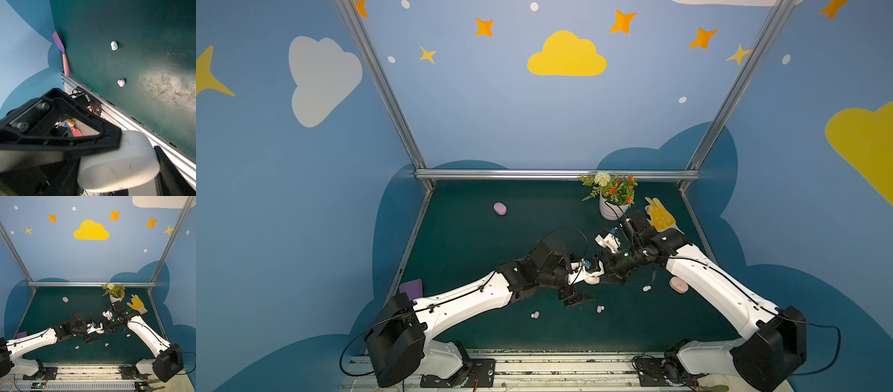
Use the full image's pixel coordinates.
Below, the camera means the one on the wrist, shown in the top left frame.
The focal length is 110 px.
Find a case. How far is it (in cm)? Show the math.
Location: (117, 163)
Opposite edges: (82, 188), (152, 146)
Size in pixels = sqrt((152 - 82)**2 + (188 - 146)**2) = 82 px
True size ~ 5.6 cm
Distance from the camera = focal length * true size / size in pixels = 110 * 5.6 / 82 = 7.5 cm
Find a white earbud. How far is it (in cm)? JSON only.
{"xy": [114, 45], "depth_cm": 29.0}
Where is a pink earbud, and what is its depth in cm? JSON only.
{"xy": [121, 83], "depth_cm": 31.2}
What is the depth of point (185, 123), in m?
0.23
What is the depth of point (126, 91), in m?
0.33
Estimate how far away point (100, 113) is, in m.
0.48
